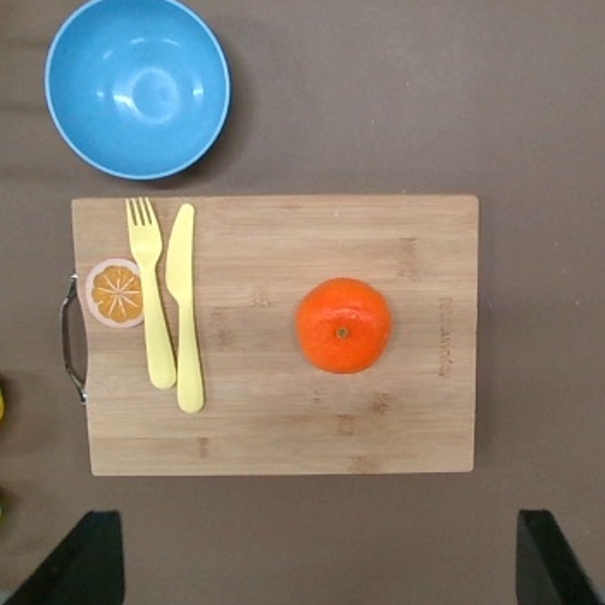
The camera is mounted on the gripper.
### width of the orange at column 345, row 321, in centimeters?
Roughly 7.4 centimeters.

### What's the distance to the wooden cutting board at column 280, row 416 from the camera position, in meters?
Around 0.567 meters.

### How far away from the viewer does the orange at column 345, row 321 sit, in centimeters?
I'd estimate 49.6 centimeters.

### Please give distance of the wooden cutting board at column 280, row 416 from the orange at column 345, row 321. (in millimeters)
Close to 125 millimeters.

